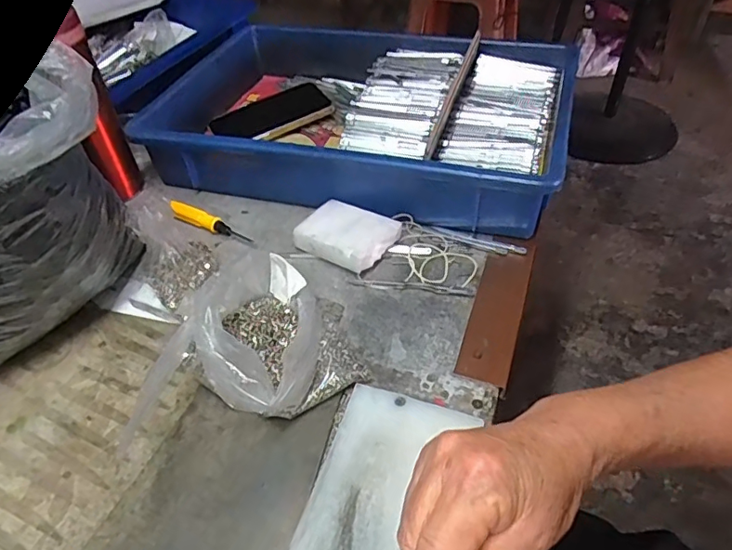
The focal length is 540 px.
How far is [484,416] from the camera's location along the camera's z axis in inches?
14.62

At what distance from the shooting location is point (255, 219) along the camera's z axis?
536 millimetres

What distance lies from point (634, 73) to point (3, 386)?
2055 mm

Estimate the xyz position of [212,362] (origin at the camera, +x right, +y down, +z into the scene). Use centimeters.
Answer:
(-10.3, 5.9, 36.0)

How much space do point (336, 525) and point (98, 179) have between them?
304 mm

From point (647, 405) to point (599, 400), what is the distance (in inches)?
0.90

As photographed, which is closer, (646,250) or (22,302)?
(22,302)

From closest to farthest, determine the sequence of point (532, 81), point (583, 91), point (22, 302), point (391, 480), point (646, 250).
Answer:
point (391, 480)
point (22, 302)
point (532, 81)
point (646, 250)
point (583, 91)

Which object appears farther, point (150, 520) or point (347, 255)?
point (347, 255)

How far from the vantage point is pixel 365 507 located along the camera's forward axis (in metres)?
0.326

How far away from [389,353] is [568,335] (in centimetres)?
88.1

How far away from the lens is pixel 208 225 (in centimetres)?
52.3

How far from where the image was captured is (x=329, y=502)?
32.9 centimetres

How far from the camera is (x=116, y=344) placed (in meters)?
0.433

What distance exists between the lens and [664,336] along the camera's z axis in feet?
3.803

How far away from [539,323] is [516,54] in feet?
2.583

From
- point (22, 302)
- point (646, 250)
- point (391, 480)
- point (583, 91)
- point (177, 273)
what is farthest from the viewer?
point (583, 91)

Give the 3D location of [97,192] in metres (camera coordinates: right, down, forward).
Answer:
(-0.203, -0.062, 0.405)

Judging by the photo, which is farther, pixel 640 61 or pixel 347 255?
pixel 640 61

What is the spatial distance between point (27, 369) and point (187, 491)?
0.585ft

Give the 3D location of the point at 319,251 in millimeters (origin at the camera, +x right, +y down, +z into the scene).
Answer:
(-42, -21, 481)

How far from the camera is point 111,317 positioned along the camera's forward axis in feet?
1.480

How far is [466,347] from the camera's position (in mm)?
415
